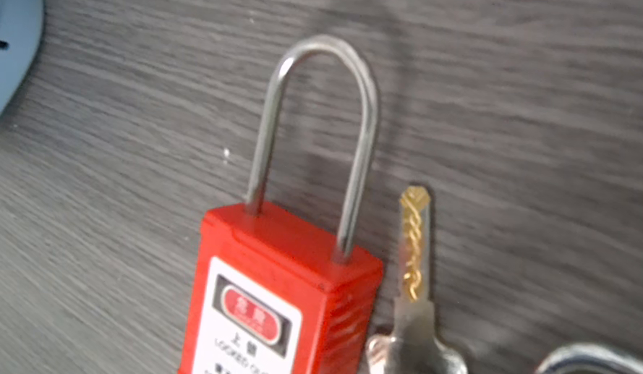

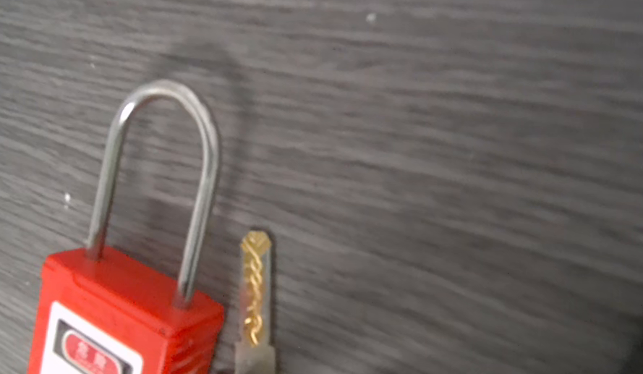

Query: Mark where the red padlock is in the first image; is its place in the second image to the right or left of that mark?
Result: Left
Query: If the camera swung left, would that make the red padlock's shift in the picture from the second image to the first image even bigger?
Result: Yes
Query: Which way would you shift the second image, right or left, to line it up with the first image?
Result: Right
